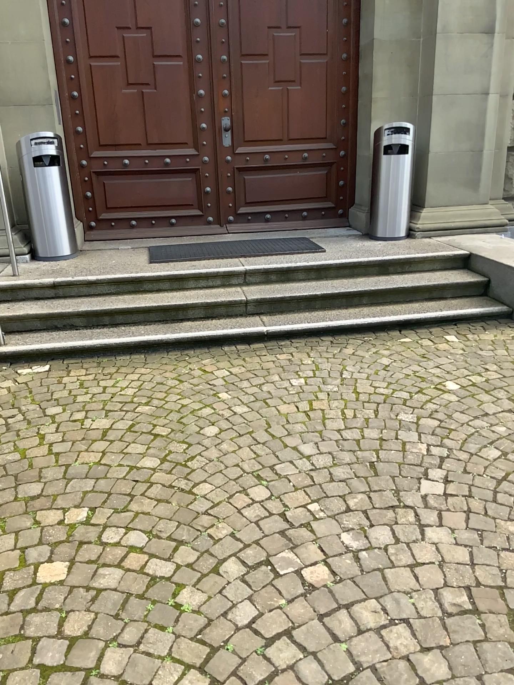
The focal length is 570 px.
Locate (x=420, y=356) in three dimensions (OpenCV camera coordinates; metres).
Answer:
(1.06, 0.13, 3.67)

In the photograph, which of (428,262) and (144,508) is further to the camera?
(428,262)

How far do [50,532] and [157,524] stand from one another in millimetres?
400

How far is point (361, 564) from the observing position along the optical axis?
1.97 m

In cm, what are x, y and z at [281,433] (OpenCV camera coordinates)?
(12, 48, 281)

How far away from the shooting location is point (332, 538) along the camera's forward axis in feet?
6.90

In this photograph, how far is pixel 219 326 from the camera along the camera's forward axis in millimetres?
4066

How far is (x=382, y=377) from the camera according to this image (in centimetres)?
338

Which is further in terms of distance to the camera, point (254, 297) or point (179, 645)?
point (254, 297)

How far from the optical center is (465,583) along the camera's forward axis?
1863 millimetres

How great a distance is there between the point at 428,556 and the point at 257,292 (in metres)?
2.71

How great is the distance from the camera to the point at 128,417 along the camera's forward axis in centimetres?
300

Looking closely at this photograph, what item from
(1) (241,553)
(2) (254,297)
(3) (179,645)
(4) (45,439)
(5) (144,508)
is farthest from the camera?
(2) (254,297)

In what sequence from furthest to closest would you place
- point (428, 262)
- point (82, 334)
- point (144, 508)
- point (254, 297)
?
1. point (428, 262)
2. point (254, 297)
3. point (82, 334)
4. point (144, 508)

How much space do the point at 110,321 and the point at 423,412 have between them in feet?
7.47

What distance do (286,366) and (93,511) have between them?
164 centimetres

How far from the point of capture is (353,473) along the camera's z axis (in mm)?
2475

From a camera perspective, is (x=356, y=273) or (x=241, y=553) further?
(x=356, y=273)

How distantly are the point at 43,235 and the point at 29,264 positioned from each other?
0.37 meters

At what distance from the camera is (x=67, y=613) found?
5.89 ft

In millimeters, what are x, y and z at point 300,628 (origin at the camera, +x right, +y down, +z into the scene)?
(133, 888, 1727)

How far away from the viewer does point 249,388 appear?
10.9ft

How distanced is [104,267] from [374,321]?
7.02ft
